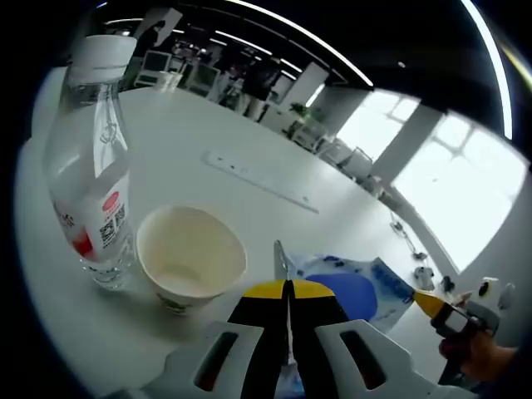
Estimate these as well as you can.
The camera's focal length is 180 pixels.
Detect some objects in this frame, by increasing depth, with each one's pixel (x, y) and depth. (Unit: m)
white power strip: [219, 161], 0.352 m
office chair: [200, 81], 1.944 m
office chair: [359, 165], 2.151 m
office chair: [312, 134], 2.989 m
green potted plant: [302, 112], 3.076 m

